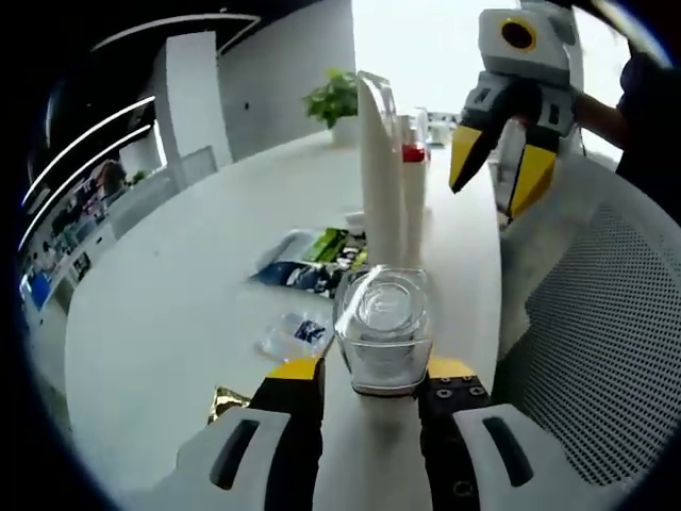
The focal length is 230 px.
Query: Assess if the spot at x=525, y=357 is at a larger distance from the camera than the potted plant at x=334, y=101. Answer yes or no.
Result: no
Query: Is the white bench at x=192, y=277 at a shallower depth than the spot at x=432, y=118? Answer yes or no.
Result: yes
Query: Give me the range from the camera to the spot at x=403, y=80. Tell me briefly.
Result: Estimated at 1622 millimeters.
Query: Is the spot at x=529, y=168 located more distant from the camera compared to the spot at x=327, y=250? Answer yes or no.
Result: no
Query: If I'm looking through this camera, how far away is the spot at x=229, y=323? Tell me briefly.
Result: Close to 200 millimeters.
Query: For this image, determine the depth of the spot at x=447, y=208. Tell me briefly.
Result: I'd estimate 351 millimeters.
